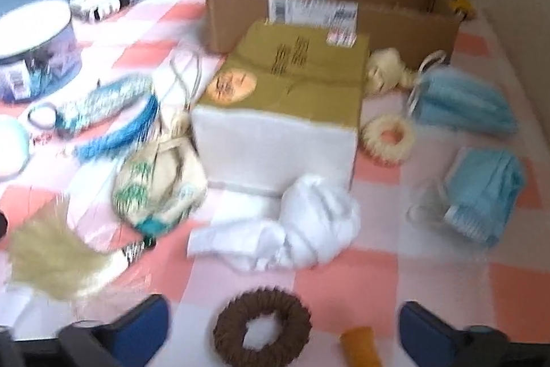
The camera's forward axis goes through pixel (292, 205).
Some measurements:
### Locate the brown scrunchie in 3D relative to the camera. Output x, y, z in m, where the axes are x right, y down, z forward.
[-0.012, 0.048, 0.209]

